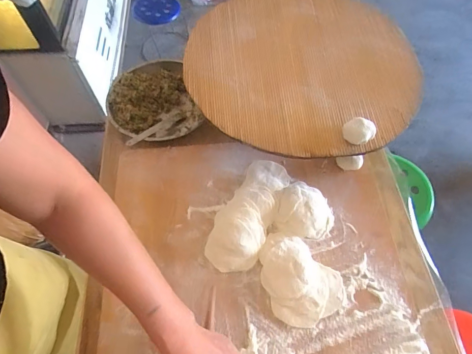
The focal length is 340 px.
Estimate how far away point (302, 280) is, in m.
0.547
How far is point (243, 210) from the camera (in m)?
0.602
